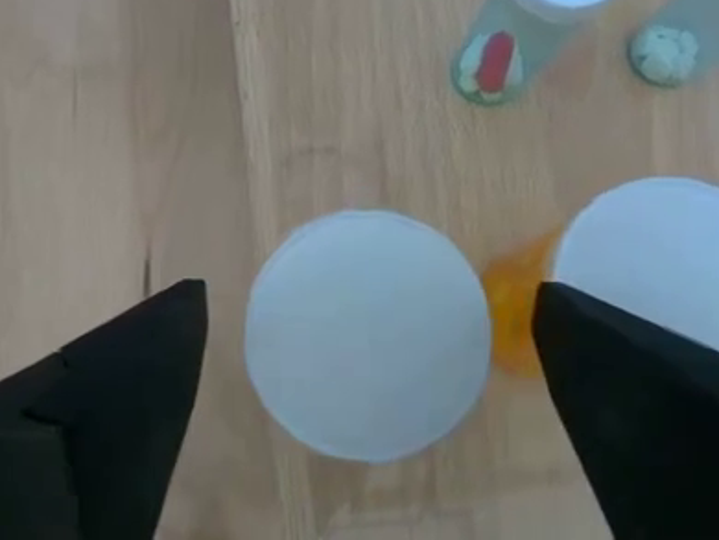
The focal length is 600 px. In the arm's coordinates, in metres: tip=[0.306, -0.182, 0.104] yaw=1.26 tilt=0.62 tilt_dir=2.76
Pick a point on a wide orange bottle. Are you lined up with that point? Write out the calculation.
Wide orange bottle: at (365, 334)
Where the gripper would land if lowered vertically: (370, 318)
Offset right in the picture ≈ -0.001 m
Offset up in the picture ≈ -0.003 m
Picture right, in the arm's axes = (cos(yaw), sin(yaw)) = (cos(1.26), sin(1.26)) = (0.306, 0.952)
Picture up, in the arm's axes = (-sin(yaw), cos(yaw)) = (-0.952, 0.306)
Move = offset right × picture right + offset up × picture up = -0.001 × (0.306, 0.952) + (-0.003) × (-0.952, 0.306) = (0.003, -0.002) m
Target = tip + move = (0.306, -0.182) + (0.003, -0.002) = (0.309, -0.184) m
Distance to move = √(0.003² + (-0.002)²) = 0.004 m
Lined up (within 0.02 m)? 0.004 < 0.02, so yes
